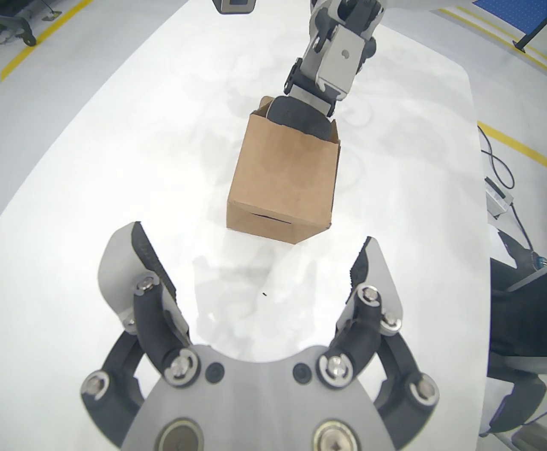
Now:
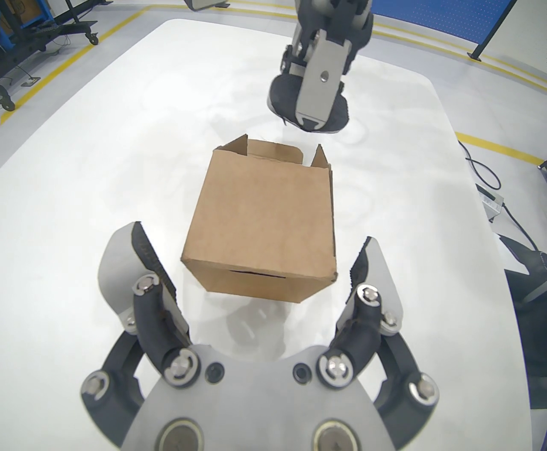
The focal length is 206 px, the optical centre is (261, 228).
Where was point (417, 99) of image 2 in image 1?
[451, 92]
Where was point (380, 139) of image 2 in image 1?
[411, 126]
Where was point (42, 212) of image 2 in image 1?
[130, 155]
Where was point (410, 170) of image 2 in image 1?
[431, 158]
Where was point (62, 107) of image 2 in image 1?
[130, 58]
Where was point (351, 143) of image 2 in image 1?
[386, 127]
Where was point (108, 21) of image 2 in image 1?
out of view
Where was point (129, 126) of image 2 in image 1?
[195, 85]
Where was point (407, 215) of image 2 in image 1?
[421, 196]
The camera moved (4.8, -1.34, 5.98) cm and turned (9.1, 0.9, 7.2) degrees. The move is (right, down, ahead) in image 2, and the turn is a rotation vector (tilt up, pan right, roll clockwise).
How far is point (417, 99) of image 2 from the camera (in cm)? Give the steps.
Match in image 1: (451, 92)
Lens distortion: too large to triangulate
Depth by eye ≈ 35.8 cm
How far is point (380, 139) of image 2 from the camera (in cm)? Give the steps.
Match in image 1: (411, 126)
Lens distortion: too large to triangulate
Depth by eye ≈ 29.0 cm
